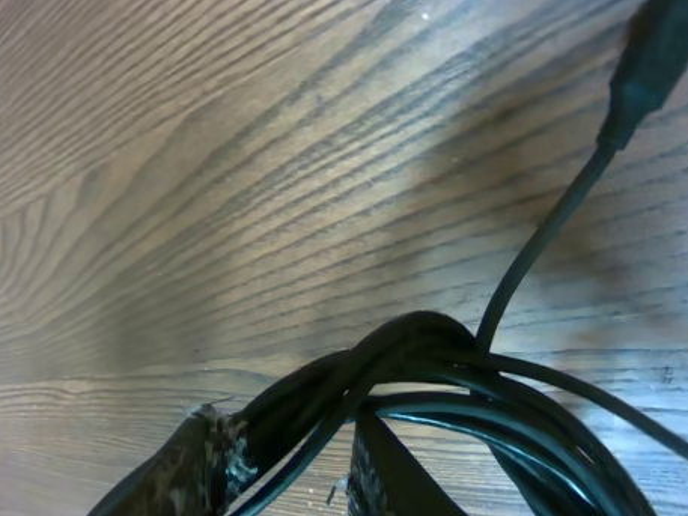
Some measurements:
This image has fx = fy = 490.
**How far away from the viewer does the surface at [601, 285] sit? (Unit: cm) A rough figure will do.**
16 cm

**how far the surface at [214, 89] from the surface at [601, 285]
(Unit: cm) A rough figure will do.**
16 cm

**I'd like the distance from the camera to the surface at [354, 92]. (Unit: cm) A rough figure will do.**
17 cm

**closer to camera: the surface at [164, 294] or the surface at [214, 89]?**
the surface at [214, 89]

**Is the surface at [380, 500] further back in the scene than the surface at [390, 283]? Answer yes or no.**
no

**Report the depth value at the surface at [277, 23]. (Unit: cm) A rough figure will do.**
17 cm

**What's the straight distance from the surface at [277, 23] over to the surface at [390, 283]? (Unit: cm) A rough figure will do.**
11 cm

